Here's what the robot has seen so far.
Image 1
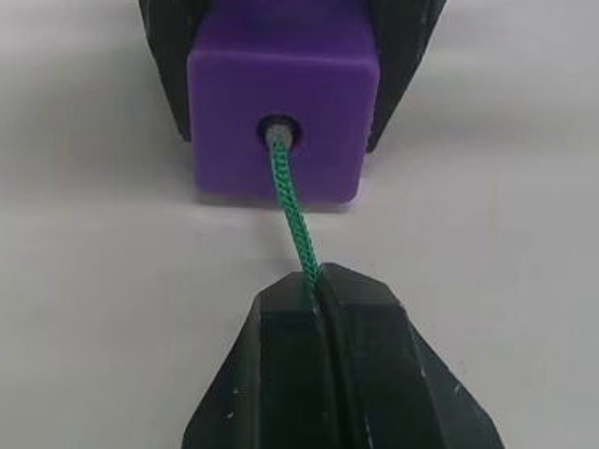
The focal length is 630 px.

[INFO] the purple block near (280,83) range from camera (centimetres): 9.8
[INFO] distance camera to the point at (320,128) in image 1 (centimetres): 10.4
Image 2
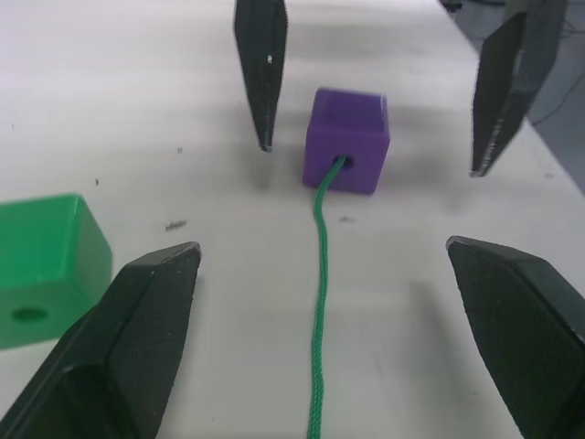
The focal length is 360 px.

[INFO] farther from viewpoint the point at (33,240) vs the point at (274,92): point at (274,92)
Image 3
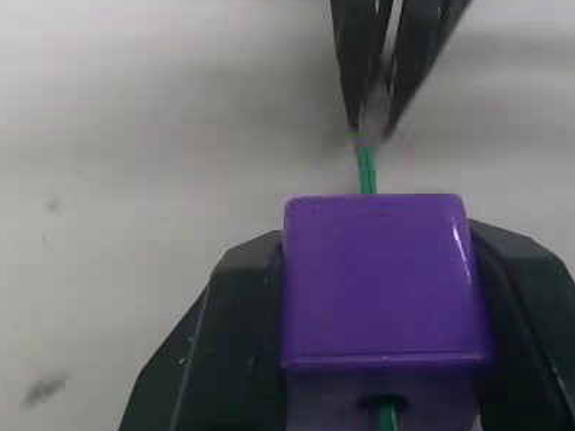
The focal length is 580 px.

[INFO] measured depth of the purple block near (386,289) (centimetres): 7.9
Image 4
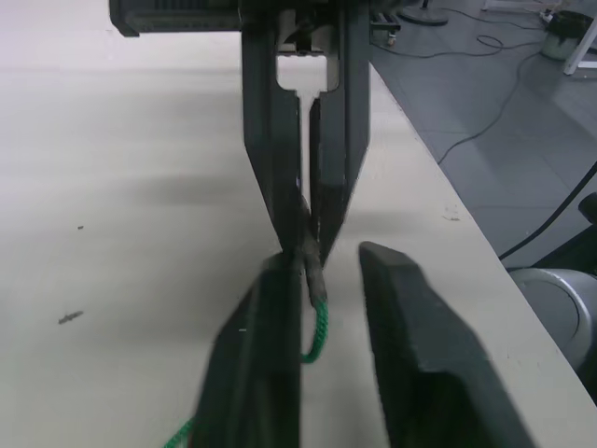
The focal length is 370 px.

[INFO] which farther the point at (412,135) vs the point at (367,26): point at (412,135)
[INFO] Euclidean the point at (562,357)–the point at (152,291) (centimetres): 14.5
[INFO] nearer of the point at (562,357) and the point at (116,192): point at (562,357)
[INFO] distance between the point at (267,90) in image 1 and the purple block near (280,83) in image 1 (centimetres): 0.2
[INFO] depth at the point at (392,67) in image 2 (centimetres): 21.7
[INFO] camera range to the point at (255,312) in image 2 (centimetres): 10.8
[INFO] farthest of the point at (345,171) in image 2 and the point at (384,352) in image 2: point at (345,171) in image 2
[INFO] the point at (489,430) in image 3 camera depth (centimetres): 7.8
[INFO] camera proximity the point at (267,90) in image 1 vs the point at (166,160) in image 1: point at (267,90) in image 1
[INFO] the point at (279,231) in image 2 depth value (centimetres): 12.9
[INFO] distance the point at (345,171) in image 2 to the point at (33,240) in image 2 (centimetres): 10.0
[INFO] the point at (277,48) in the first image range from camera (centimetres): 9.7
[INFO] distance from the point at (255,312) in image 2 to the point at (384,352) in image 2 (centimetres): 3.9
